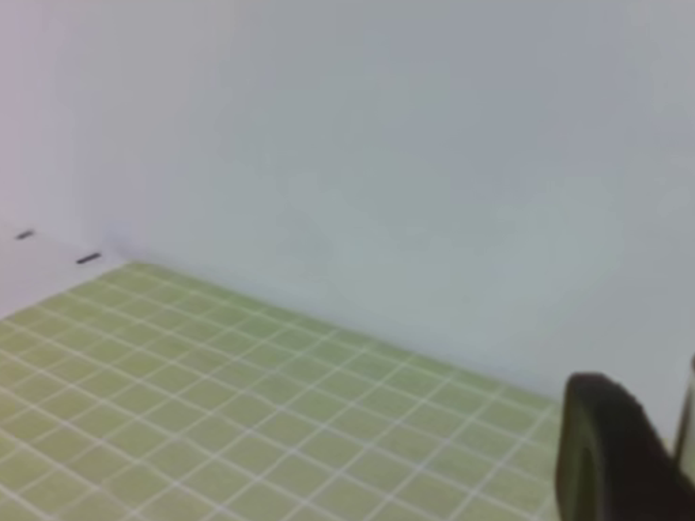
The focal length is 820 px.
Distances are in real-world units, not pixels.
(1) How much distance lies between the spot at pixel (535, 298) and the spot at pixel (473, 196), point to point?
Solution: approx. 0.099 m
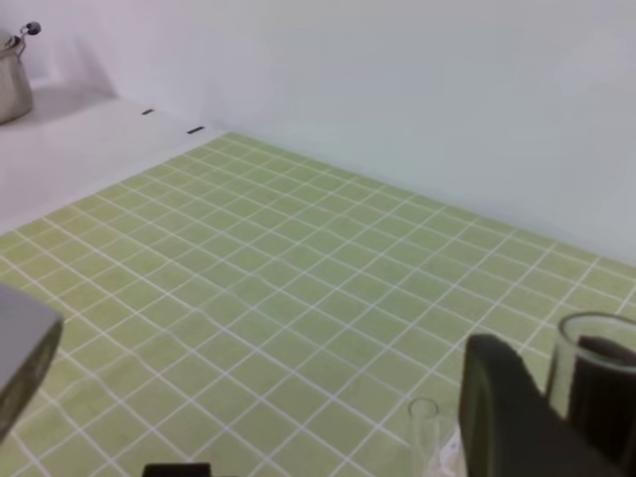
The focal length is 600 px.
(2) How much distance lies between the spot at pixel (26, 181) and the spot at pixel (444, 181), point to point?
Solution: approx. 0.627 m
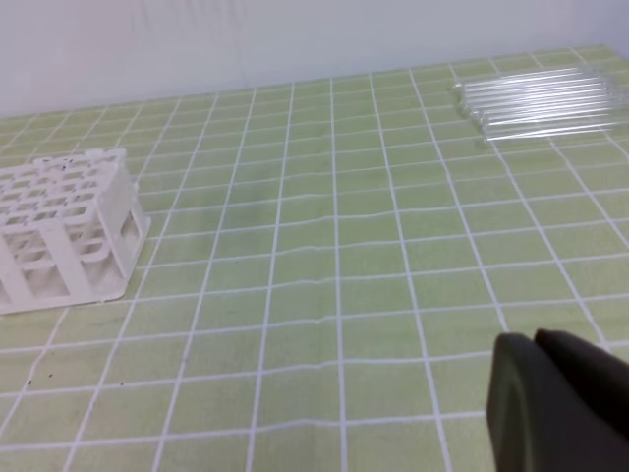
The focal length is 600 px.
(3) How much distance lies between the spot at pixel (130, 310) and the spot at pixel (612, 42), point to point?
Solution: approx. 0.624 m
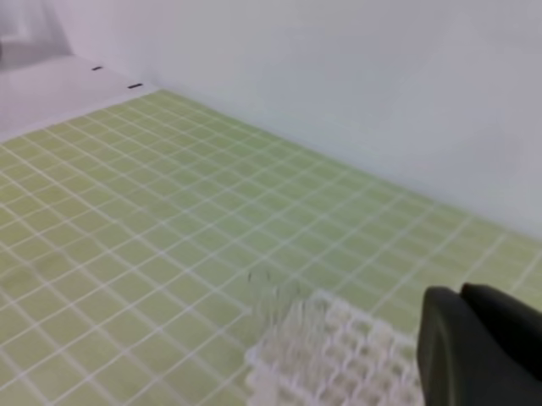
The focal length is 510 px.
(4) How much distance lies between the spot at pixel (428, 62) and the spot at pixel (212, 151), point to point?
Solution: approx. 0.341 m
